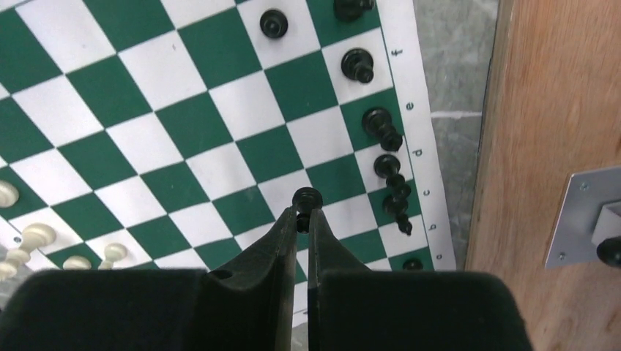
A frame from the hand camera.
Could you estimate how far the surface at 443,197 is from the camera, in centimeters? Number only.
25.1
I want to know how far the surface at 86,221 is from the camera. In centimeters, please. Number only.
23.9
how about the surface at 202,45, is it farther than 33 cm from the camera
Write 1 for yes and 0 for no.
0
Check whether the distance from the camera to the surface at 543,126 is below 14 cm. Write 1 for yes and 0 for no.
0
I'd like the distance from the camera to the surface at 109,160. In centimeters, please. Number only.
21.5
